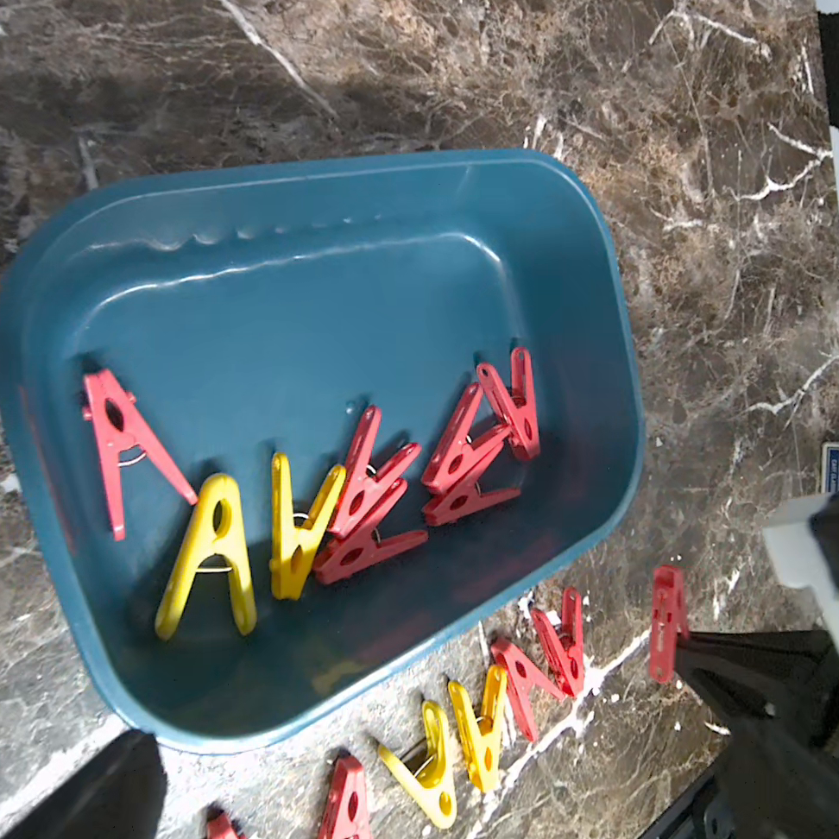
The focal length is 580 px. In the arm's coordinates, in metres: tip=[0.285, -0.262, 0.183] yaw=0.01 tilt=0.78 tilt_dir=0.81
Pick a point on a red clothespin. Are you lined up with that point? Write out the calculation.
Red clothespin: pixel (120, 427)
Going straight down, the gripper lands at: (205, 582)
Gap right in the picture: about -0.031 m
Gap up in the picture: about 0.055 m
Picture right, in the arm's axes = (cos(yaw), sin(yaw)) = (cos(0.01), sin(0.01)) = (1.000, 0.010)
Picture up, in the arm's axes = (-sin(yaw), cos(yaw)) = (-0.010, 1.000)
Move = gap right * picture right + gap up * picture up = -0.031 * (1.000, 0.010) + 0.055 * (-0.010, 1.000) = (-0.032, 0.055) m
New position = tip + move = (0.285, -0.262) + (-0.032, 0.055) = (0.253, -0.207) m
Distance to move = sqrt((-0.032)^2 + 0.055^2) = 0.064 m
Lined up (within 0.02 m)? 0.064 >= 0.02, so no
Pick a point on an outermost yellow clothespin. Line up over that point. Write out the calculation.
Outermost yellow clothespin: pixel (218, 517)
Going straight down, the gripper lands at: (205, 582)
Gap right in the picture: about 0.004 m
Gap up in the picture: about 0.023 m
Picture right, in the arm's axes = (cos(yaw), sin(yaw)) = (cos(0.01), sin(0.01)) = (1.000, 0.010)
Picture up, in the arm's axes = (-sin(yaw), cos(yaw)) = (-0.010, 1.000)
Move = gap right * picture right + gap up * picture up = 0.004 * (1.000, 0.010) + 0.023 * (-0.010, 1.000) = (0.004, 0.023) m
New position = tip + move = (0.285, -0.262) + (0.004, 0.023) = (0.289, -0.239) m
Distance to move = sqrt(0.004^2 + 0.023^2) = 0.023 m
Lined up before moving (within 0.02 m)? 0.023 >= 0.02, so no
